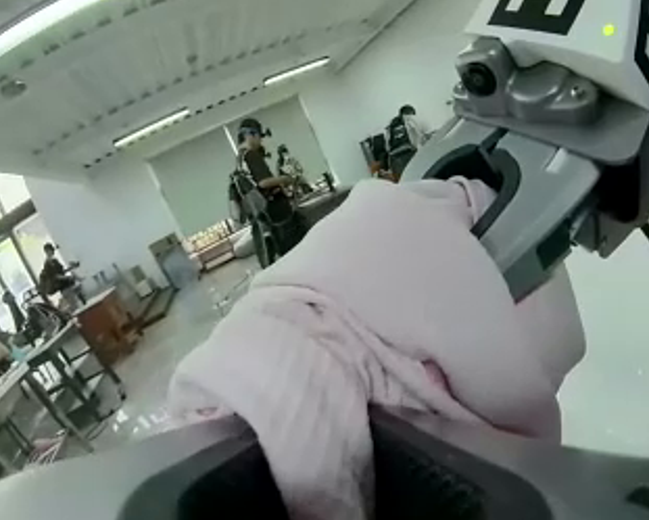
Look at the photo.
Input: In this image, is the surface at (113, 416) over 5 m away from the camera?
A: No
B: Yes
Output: A
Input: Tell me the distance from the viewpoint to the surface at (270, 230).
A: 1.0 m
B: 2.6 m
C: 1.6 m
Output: B
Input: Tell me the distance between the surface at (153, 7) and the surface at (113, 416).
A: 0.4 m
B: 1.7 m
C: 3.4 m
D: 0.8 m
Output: C
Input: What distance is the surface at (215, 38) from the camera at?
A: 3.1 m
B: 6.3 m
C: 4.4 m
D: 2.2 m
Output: A
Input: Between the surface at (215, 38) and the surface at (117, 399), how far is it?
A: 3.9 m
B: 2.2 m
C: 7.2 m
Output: A
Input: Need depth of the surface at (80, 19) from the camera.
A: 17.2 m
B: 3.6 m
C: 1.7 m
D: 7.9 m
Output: C
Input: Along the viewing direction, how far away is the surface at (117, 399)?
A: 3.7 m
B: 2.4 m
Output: B
